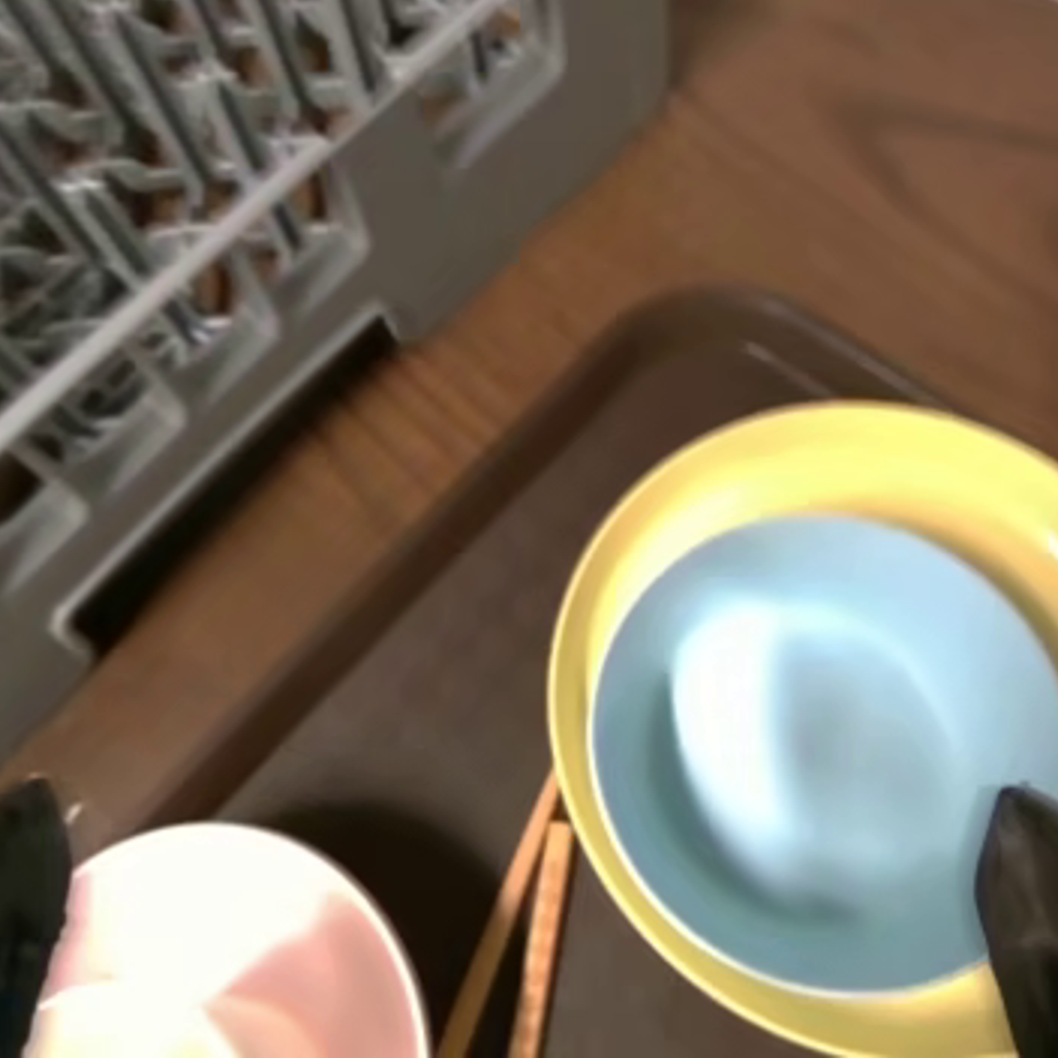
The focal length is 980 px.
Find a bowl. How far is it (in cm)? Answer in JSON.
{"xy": [831, 698], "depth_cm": 28.6}
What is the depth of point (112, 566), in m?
0.30
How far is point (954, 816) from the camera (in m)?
0.26
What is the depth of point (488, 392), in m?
0.35
